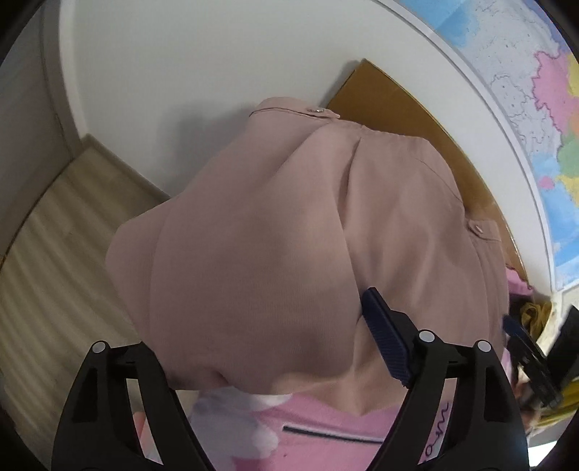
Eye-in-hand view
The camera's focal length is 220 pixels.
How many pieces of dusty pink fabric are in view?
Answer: There is one piece of dusty pink fabric.
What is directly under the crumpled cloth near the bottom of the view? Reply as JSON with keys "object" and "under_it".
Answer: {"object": "crumpled cloth", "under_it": "pink printed surface"}
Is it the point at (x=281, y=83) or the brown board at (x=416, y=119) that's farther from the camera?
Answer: point at (x=281, y=83)
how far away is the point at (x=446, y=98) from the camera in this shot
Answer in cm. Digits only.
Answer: 19.0
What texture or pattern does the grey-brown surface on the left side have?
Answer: streaky wood grain
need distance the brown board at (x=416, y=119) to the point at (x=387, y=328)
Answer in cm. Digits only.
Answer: 26.3
